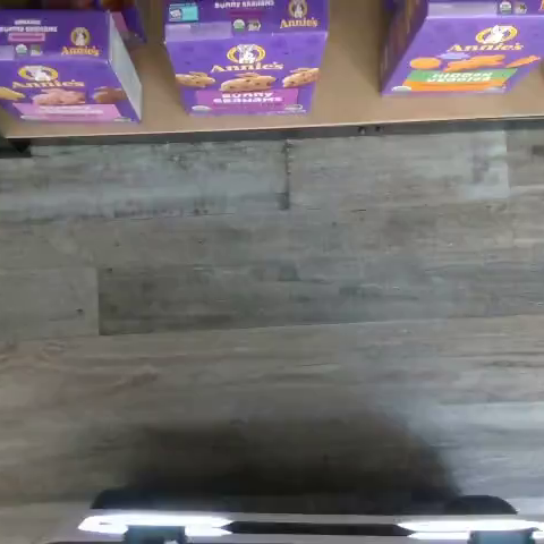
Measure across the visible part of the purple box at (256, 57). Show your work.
Real span ≈ 13.7 cm
Edge pixels: (170, 57), (322, 57)
Span in pixels = 322 - 170 = 152 px
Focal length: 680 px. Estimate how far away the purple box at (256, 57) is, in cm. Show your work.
Depth = focal length × real span / span in pixels = 680 × 13.7 / 152 = 61.3 cm
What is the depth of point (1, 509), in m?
0.823
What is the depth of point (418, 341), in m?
0.812
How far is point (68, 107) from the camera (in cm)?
71.3
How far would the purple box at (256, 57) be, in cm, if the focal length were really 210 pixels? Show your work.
Depth = focal length × real span / span in pixels = 210 × 13.7 / 152 = 18.9 cm
